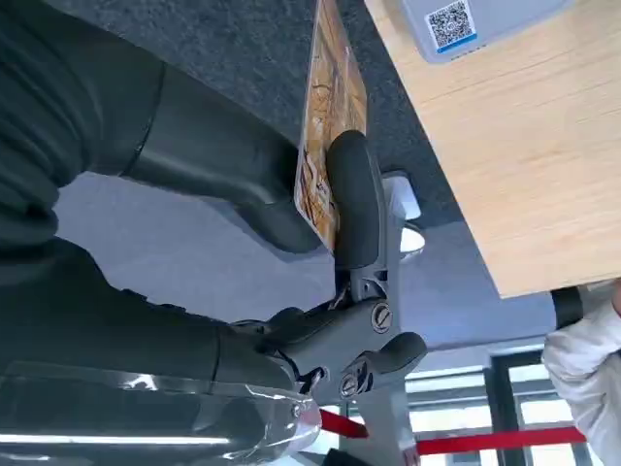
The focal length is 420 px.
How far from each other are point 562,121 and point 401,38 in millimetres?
155

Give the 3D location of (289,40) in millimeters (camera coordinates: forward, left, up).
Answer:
(1142, 53, 519)

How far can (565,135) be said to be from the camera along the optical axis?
1.068ft

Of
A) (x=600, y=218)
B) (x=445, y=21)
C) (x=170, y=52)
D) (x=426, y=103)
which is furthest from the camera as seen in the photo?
(x=170, y=52)

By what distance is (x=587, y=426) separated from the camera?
0.854 metres

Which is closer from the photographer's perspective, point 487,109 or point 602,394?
point 487,109

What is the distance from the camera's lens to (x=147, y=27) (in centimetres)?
114.1

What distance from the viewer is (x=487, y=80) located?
28.5 cm

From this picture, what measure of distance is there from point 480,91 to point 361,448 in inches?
44.60

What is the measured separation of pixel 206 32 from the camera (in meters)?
1.137

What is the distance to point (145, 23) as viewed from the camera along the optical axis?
113.1cm

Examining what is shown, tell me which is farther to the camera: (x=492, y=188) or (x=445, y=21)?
(x=492, y=188)

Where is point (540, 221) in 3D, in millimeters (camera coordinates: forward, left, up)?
(435, -251, 12)

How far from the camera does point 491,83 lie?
0.287 metres

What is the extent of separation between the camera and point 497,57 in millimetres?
269

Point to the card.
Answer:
(325,116)

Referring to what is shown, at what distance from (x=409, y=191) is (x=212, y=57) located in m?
0.832

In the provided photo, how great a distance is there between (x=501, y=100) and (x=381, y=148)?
118.1 centimetres
